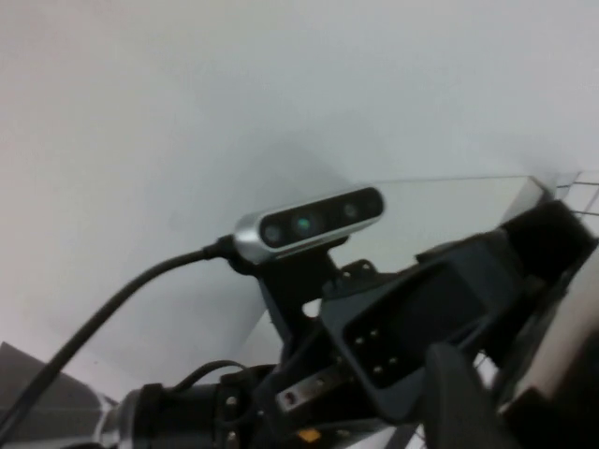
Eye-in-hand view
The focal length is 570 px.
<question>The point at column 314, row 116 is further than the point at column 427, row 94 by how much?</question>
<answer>Around 23.0 cm.</answer>
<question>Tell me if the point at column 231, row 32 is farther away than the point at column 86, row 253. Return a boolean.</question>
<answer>False</answer>
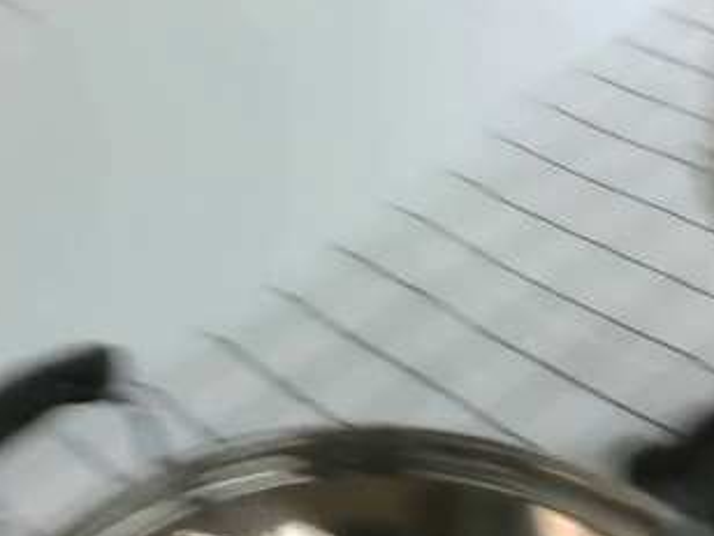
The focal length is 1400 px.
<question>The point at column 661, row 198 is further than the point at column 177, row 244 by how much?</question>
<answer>Around 12.5 cm.</answer>
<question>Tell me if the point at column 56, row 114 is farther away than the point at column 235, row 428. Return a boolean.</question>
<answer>False</answer>
